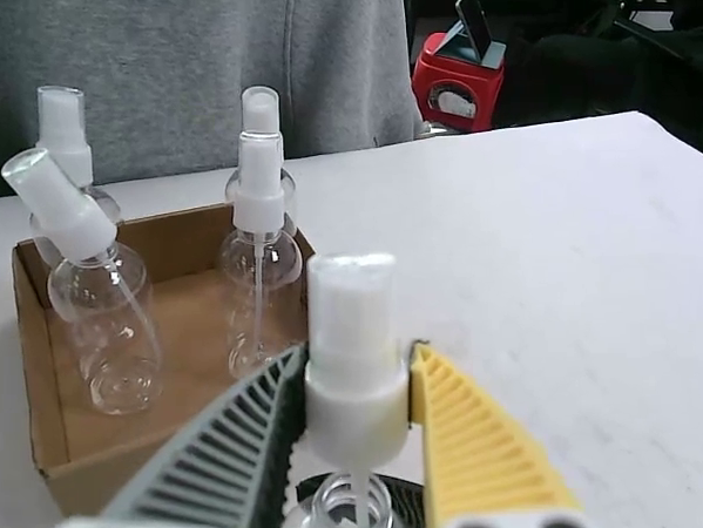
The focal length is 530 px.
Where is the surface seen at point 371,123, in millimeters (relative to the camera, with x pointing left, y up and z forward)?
(-20, 142, 536)

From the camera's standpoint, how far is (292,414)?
110mm

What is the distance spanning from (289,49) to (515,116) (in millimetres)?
1118

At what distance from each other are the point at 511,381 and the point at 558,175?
0.26 metres

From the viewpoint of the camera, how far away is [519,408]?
307 mm

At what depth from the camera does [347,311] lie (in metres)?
0.11

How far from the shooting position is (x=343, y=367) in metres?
0.11

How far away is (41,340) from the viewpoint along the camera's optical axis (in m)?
0.30

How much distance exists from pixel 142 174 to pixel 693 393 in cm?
43.5

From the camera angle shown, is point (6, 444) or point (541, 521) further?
point (6, 444)

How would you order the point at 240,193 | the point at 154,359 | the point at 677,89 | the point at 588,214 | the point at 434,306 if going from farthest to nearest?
the point at 677,89, the point at 588,214, the point at 434,306, the point at 154,359, the point at 240,193

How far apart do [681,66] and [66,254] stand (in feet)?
4.13

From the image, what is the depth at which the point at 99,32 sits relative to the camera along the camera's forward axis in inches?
15.00

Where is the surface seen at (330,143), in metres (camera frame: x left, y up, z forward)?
(0.020, 0.116, 0.510)

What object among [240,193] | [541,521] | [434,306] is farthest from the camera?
[434,306]

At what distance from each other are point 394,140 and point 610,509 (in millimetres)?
393

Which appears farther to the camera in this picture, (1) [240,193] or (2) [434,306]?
(2) [434,306]

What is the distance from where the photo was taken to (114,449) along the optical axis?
21.9cm

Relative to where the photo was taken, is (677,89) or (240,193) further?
(677,89)

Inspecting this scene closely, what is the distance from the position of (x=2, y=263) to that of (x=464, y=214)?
13.60 inches

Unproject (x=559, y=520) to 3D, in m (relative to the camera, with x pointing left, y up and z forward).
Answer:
(-0.029, -0.036, 0.074)

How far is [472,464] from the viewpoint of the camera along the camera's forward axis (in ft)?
0.29

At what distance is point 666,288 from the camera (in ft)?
1.29
